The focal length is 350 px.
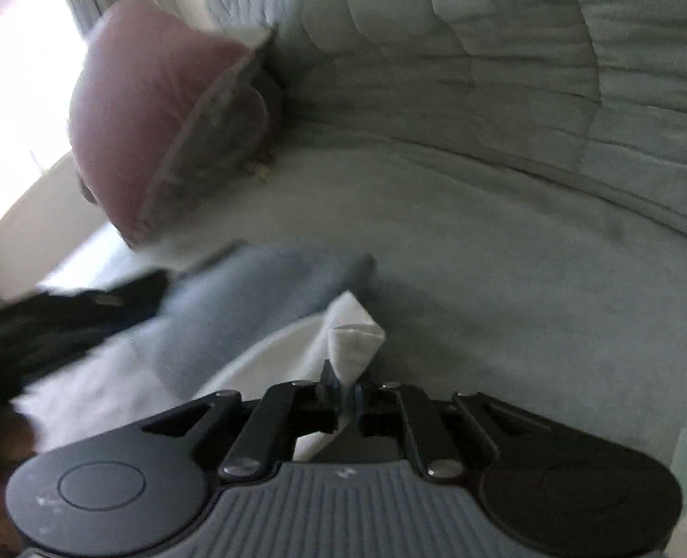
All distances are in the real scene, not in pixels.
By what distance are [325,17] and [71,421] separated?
647 millimetres

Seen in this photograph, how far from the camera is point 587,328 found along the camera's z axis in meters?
0.16

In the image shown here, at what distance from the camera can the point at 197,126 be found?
1.635 ft

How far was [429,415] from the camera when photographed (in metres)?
0.08

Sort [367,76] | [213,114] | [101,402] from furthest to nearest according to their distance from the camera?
[213,114], [367,76], [101,402]

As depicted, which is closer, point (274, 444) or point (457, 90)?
point (274, 444)

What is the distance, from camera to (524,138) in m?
0.26

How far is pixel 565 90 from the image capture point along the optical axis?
0.672ft

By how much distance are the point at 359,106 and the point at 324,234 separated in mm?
236

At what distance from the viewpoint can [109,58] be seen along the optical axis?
0.48m

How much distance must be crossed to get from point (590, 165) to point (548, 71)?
0.09 meters

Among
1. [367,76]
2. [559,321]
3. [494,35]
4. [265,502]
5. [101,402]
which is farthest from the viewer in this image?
[367,76]

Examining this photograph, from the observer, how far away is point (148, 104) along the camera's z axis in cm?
45.1

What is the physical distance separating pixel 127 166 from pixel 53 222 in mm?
1966

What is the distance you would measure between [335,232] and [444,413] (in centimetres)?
28.8

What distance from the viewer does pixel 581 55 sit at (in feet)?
0.57

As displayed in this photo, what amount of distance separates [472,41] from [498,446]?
1.102ft

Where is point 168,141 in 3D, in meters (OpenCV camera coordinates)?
(-0.289, -0.228, 0.487)

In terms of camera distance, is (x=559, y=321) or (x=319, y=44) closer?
(x=559, y=321)

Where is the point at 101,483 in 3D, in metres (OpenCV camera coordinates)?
(-0.043, 0.036, 0.042)

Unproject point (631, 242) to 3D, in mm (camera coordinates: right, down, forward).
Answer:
(202, -27, 180)

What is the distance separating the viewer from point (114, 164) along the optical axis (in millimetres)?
493
